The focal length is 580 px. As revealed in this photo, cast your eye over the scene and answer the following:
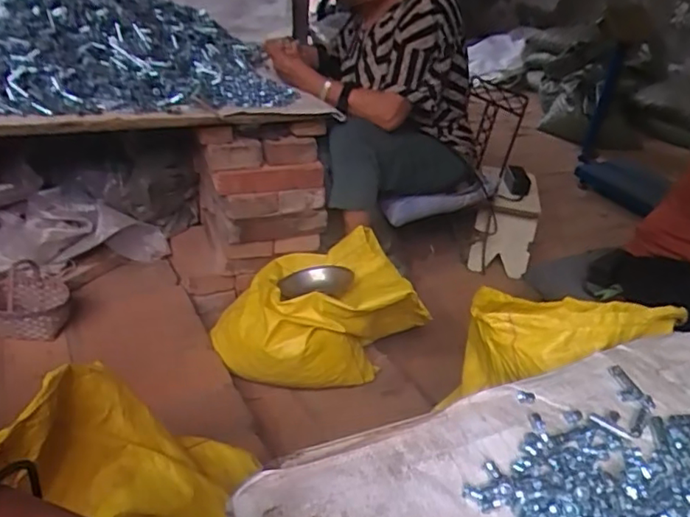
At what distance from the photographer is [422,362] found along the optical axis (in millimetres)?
1589

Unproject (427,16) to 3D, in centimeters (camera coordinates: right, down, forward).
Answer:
(18.7, -54.7, 131.5)

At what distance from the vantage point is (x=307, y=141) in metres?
1.344

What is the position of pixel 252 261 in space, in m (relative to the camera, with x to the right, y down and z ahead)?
(-0.230, 0.008, 1.448)

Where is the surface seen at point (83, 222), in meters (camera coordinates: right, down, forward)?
(-0.614, -0.084, 1.366)

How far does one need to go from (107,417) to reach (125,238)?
96.2 cm

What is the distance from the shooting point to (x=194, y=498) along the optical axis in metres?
0.612

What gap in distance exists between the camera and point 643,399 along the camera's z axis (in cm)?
57.0

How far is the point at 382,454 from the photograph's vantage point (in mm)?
475

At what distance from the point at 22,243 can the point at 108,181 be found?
28.3 centimetres

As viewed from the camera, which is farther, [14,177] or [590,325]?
[14,177]

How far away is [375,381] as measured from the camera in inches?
51.41

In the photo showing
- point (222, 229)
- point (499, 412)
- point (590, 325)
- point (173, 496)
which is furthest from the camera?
point (222, 229)

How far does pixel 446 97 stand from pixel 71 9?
2.885ft

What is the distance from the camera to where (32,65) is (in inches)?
45.44

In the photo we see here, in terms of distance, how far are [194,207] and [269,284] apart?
46.3 centimetres

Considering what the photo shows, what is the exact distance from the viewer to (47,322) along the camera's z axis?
1.223 m

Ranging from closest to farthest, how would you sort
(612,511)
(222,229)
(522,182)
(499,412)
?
(612,511)
(499,412)
(222,229)
(522,182)

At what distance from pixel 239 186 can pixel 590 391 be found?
947 mm

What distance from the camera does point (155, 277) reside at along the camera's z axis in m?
1.523

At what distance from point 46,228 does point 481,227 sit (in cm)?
122.2

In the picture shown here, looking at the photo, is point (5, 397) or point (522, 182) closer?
point (5, 397)

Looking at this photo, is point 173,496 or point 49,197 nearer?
point 173,496
